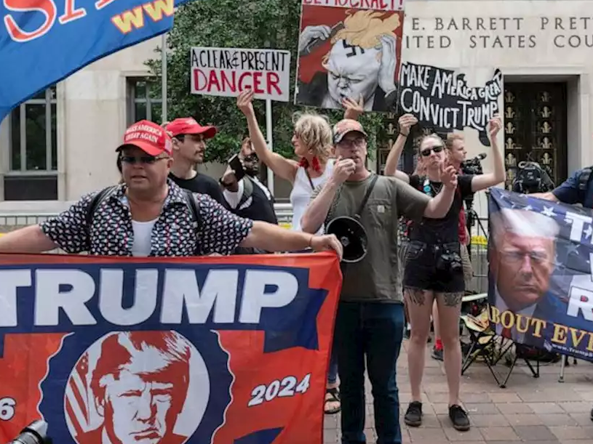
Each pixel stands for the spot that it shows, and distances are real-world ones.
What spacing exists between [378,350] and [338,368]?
0.32 metres

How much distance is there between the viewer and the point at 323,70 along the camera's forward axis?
19.2 ft

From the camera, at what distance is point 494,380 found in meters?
6.18

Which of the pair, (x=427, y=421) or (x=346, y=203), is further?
(x=427, y=421)

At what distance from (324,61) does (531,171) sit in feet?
8.28

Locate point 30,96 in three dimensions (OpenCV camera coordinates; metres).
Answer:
(-1.35, -0.64, 3.80)

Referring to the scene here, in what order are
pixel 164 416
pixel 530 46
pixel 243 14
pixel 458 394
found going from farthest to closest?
pixel 530 46, pixel 243 14, pixel 458 394, pixel 164 416

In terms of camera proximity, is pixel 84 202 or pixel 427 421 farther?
pixel 427 421

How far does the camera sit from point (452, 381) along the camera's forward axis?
503cm

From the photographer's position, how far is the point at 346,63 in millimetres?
5840

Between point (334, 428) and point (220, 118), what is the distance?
40.9ft

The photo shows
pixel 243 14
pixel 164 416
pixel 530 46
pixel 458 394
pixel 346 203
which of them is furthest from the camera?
pixel 530 46

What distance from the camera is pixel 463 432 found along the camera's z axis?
4.92m

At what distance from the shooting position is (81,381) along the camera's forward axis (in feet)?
10.6

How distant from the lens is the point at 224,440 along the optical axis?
328cm

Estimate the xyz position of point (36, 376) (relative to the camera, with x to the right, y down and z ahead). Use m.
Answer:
(-1.12, 0.67, 3.24)

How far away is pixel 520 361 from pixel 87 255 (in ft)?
15.6

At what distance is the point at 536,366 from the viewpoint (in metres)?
6.38

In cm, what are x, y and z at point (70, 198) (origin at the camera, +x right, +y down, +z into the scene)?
(-656, -71, 2170)

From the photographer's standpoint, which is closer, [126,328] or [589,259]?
[126,328]

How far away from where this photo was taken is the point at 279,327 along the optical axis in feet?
11.1

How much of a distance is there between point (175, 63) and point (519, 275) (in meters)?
12.6

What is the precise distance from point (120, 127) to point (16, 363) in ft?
62.3
